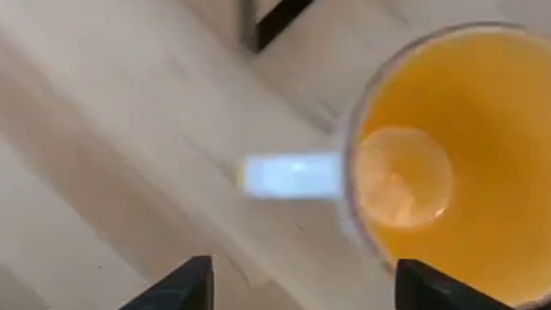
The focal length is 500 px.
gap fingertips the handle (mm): 108
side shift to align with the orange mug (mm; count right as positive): 74
